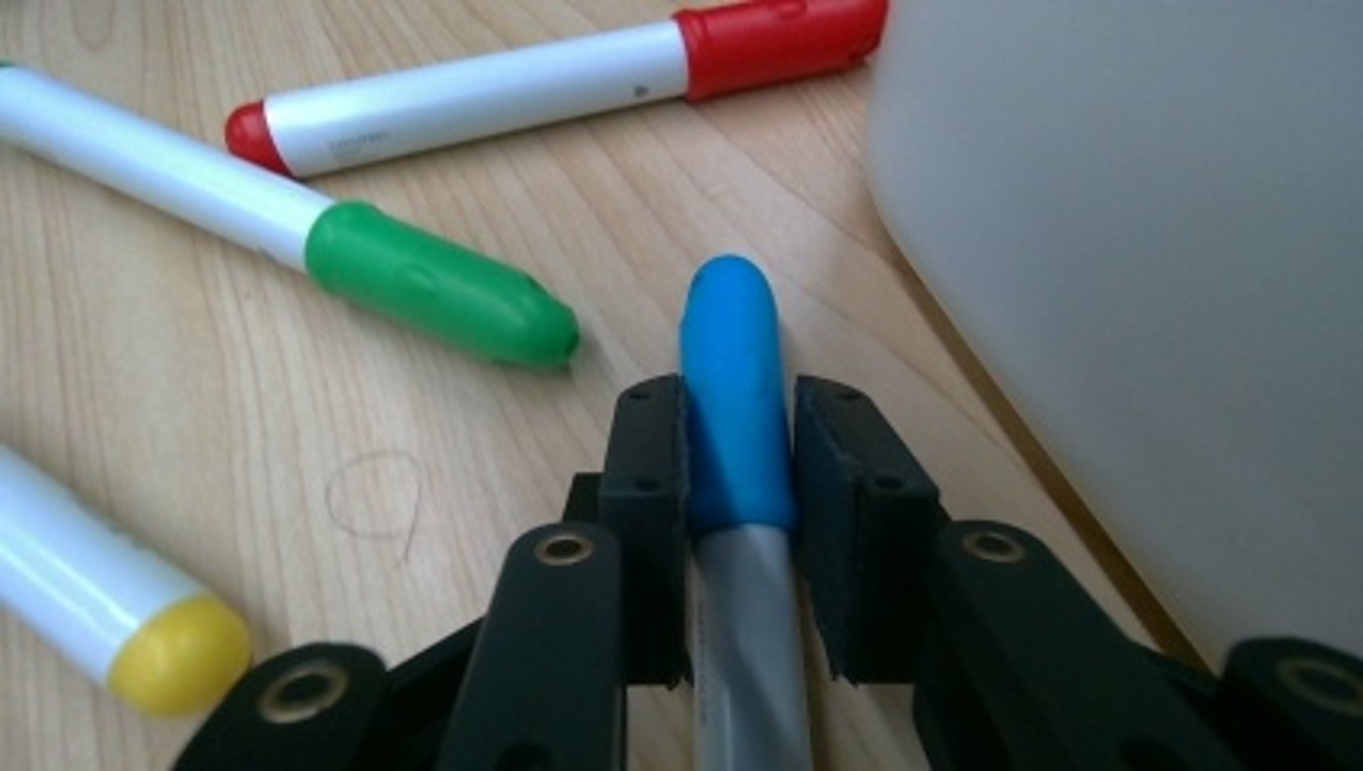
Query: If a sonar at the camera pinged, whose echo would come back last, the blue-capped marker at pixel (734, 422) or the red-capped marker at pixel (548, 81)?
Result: The red-capped marker.
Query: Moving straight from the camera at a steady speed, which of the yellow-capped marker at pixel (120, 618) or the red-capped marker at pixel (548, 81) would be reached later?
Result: The red-capped marker.
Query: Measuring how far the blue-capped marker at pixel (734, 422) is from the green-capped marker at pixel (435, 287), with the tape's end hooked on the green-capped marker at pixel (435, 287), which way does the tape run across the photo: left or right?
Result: Right.
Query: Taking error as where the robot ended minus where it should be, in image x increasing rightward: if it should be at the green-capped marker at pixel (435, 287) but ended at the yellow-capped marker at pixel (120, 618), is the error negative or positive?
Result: Negative.
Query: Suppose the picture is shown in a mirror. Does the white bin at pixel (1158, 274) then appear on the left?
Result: Yes.
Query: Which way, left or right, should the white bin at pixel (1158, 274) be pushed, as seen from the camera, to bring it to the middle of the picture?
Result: Left.
